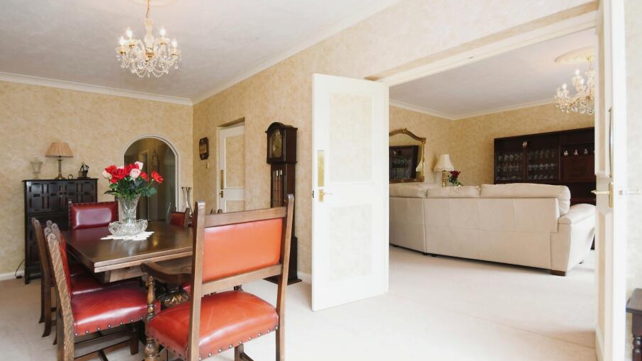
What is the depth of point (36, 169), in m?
3.808
